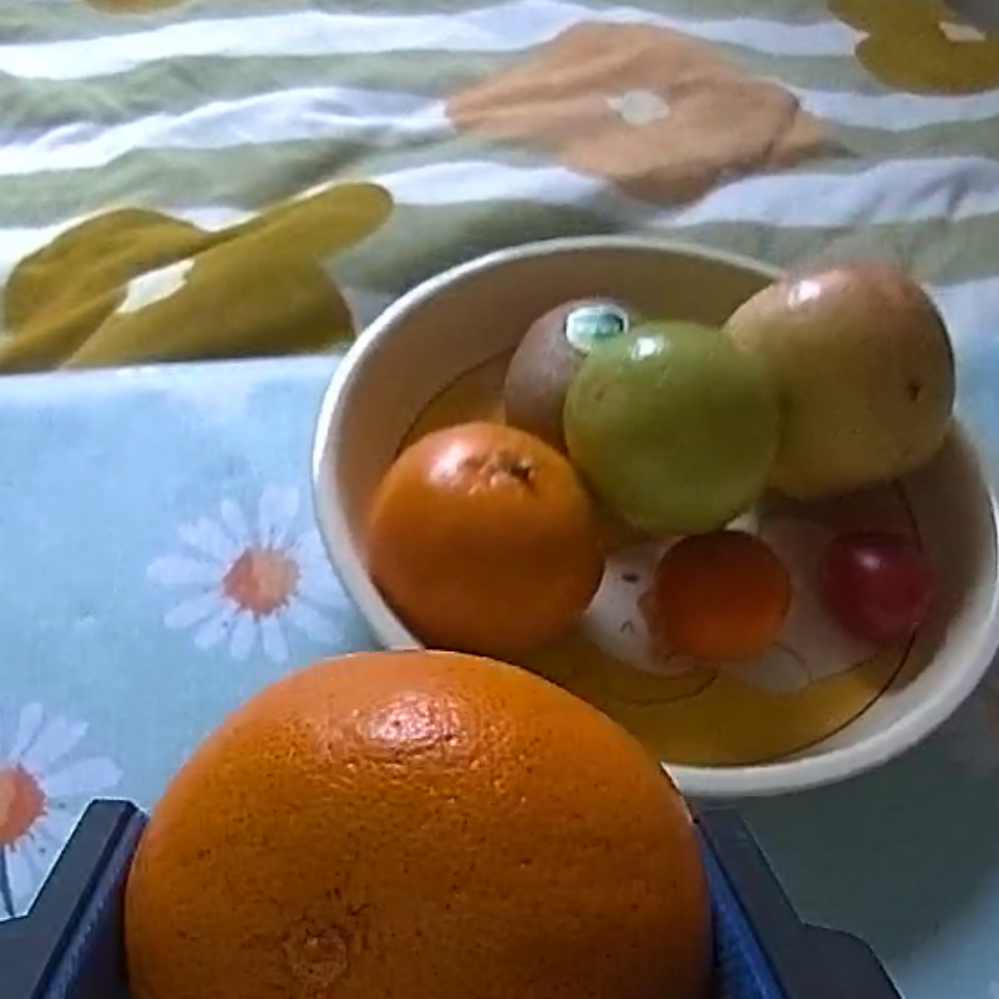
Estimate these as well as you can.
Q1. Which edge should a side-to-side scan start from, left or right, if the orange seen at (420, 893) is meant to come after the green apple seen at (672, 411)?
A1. Right.

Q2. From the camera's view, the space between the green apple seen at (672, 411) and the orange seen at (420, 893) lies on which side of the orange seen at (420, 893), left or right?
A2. Right.

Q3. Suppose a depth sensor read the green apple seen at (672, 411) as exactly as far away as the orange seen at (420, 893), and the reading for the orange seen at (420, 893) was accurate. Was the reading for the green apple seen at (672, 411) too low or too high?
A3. Too low.

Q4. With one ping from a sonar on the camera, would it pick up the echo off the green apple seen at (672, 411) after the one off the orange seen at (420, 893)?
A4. Yes.

